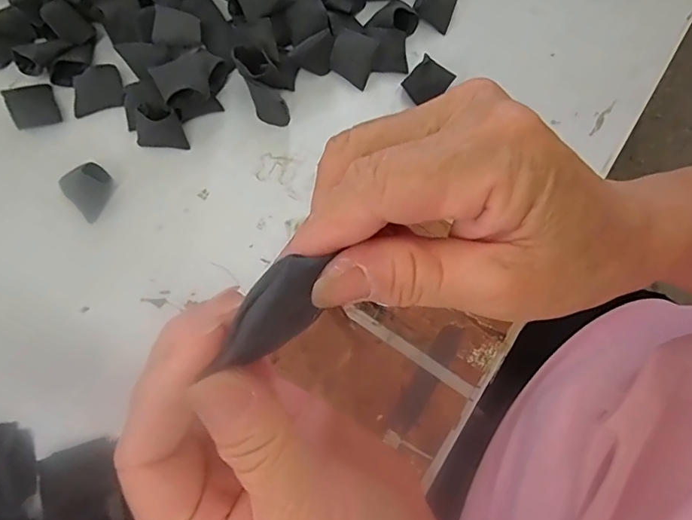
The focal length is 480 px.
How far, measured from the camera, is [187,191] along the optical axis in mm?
409

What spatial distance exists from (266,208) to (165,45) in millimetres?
160

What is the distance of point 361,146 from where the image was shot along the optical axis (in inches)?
5.23

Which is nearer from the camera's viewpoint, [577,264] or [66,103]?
[577,264]

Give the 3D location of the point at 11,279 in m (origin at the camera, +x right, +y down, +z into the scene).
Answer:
(-0.259, 0.015, 0.395)

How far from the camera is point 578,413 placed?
314 millimetres

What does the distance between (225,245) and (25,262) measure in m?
0.155

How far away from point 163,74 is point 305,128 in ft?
0.388

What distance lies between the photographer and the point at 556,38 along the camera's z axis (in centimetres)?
43.7

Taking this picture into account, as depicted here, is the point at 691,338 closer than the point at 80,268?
Yes

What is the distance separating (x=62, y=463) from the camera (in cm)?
35.4

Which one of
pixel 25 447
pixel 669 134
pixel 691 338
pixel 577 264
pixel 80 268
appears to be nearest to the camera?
pixel 577 264

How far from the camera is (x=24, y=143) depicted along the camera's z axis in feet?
1.367

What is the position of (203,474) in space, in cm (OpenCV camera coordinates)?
(-3.9, 5.9, 13.8)

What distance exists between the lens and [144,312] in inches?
15.15

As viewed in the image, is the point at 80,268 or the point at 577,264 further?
the point at 80,268

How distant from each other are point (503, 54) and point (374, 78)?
125 millimetres

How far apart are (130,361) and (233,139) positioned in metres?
0.198

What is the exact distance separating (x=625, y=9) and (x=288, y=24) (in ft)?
1.069

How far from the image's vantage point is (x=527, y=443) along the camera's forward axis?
0.340 m

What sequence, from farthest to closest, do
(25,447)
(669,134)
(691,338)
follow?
(669,134) → (25,447) → (691,338)

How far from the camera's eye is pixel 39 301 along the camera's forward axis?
1.280 feet

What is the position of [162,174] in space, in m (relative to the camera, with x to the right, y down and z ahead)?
(-0.152, -0.072, 0.414)
